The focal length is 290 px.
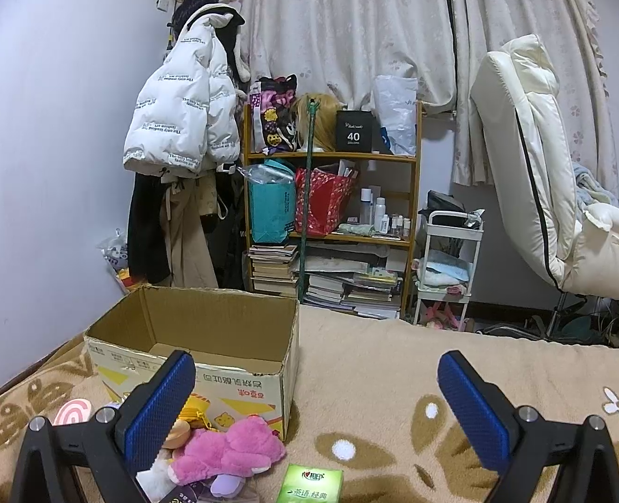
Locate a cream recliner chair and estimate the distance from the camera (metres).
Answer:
(552, 184), 0.544 metres

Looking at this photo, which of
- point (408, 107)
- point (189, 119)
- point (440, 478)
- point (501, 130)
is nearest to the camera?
point (440, 478)

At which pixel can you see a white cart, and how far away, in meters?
(449, 263), 1.001 meters

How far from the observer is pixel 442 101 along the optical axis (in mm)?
1007

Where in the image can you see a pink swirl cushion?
(72, 417)

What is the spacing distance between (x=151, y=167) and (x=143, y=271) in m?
0.47

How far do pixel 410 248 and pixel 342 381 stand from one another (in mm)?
790

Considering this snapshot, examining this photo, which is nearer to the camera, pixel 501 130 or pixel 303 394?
pixel 303 394

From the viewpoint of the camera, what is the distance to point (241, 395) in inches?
9.67

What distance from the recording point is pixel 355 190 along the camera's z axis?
1.21 metres

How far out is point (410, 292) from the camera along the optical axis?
112.8cm

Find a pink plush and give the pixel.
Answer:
[230,450]

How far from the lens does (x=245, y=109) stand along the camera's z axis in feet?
3.49

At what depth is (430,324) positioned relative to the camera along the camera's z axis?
1.07 metres

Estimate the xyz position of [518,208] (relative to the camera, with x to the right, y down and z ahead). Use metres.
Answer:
(0.627, -0.140, 0.698)

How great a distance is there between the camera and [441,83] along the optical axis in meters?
0.98

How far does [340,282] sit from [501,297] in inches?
34.48

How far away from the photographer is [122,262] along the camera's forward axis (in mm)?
1061

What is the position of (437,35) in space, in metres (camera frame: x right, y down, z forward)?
(0.546, -0.959, 0.901)

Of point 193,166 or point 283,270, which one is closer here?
point 193,166

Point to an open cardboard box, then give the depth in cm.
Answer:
[206, 328], 39.1 cm

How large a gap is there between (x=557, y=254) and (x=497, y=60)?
22.70 inches

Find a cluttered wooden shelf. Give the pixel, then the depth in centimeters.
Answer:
(332, 221), 113.7 centimeters
